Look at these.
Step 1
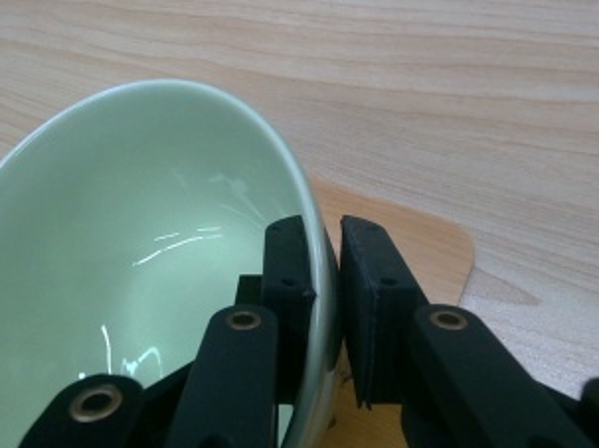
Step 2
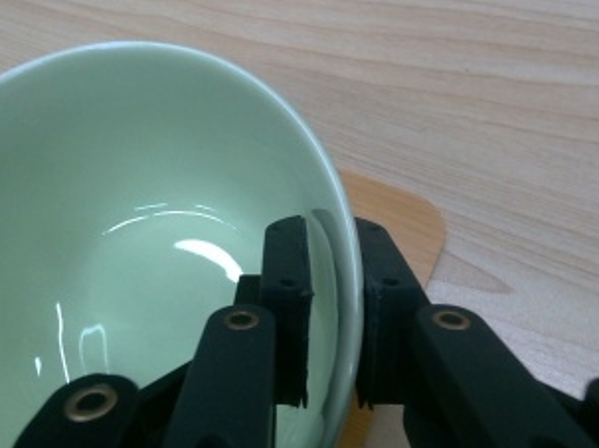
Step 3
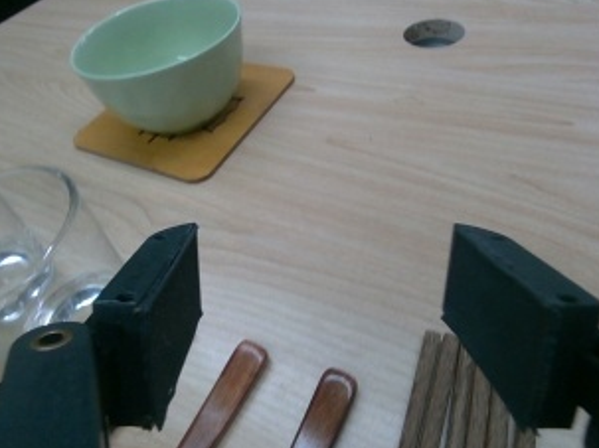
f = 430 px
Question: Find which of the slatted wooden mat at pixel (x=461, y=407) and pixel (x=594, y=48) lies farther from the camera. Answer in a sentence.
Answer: The farther one is pixel (x=594, y=48).

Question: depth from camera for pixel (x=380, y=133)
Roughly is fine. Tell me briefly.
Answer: 29 cm from the camera.

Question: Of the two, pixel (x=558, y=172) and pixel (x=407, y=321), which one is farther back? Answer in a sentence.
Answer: Pixel (x=558, y=172) is the more distant one.

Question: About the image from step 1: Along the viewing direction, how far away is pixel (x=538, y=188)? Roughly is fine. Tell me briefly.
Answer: Maybe 15 cm.

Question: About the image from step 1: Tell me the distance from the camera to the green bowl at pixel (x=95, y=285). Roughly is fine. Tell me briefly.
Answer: 17 cm.

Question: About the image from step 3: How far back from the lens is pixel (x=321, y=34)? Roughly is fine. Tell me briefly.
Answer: About 40 cm.

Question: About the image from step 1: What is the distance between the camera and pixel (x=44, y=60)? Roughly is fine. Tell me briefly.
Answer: Somewhere near 25 cm.

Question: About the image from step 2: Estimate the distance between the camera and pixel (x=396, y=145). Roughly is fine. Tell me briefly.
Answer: Approximately 15 cm.

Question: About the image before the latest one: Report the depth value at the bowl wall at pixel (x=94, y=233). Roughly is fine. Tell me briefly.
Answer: 16 cm or so.

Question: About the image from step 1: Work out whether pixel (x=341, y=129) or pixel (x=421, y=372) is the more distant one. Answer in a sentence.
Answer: I'd go with pixel (x=341, y=129).

